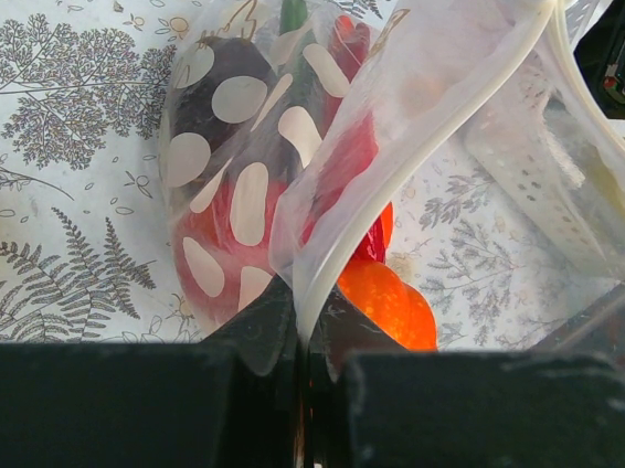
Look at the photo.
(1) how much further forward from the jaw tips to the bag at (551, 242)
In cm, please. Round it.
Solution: Still 18 cm.
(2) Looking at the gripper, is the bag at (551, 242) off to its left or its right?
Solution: From what I can see, right.
